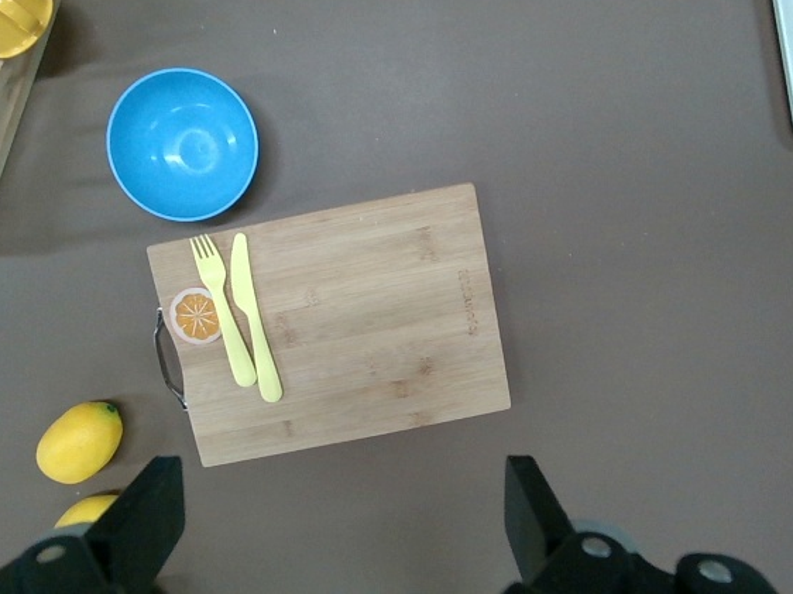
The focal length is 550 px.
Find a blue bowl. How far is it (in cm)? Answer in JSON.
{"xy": [182, 143], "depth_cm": 52.6}
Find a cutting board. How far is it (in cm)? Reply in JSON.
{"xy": [373, 289], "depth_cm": 54.9}
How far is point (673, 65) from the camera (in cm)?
54.0
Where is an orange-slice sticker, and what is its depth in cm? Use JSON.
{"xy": [192, 312], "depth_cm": 54.4}
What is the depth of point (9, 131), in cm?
52.2
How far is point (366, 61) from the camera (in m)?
0.533
